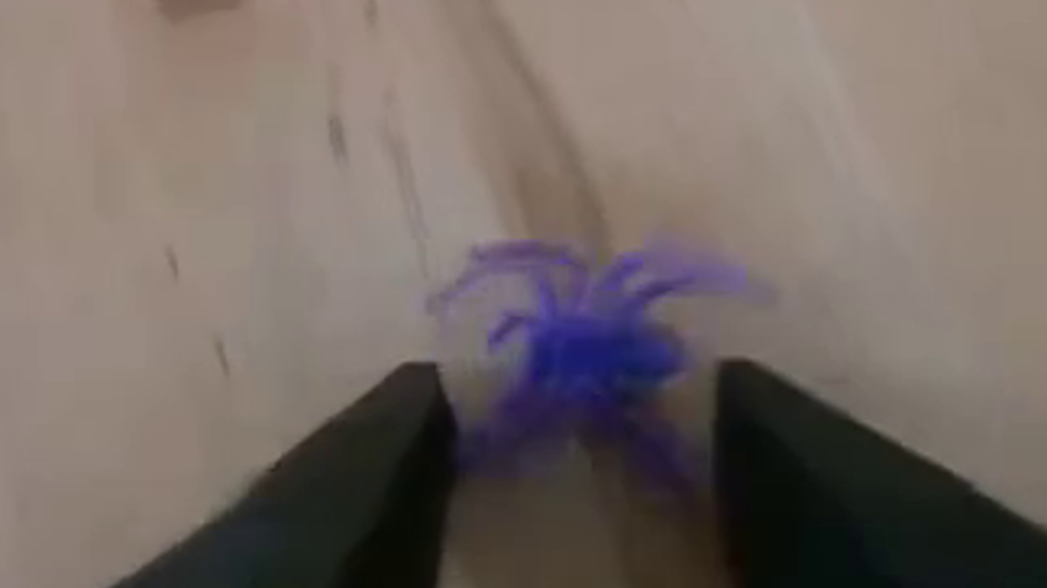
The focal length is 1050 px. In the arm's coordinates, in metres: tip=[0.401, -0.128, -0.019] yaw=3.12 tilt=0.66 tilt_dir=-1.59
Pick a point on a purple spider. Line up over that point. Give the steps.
Purple spider: at (583, 337)
Where the gripper would land: (591, 416)
Gap right in the image: about -0.002 m
Gap up in the image: about 0.006 m
Image right, in the arm's axes = (cos(yaw), sin(yaw)) = (cos(3.12), sin(3.12)) = (-1.000, 0.022)
Image up, in the arm's axes = (-sin(yaw), cos(yaw)) = (-0.022, -1.000)
Move = gap right * image right + gap up * image up = -0.002 * (-1.000, 0.022) + 0.006 * (-0.022, -1.000) = (0.002, -0.006) m
Goal = tip + move = (0.401, -0.128) + (0.002, -0.006) = (0.403, -0.134) m
Length of the move = sqrt(0.002^2 + (-0.006)^2) = 0.006 m
Lined up before moving (within 0.02 m)? 0.006 < 0.02, so yes
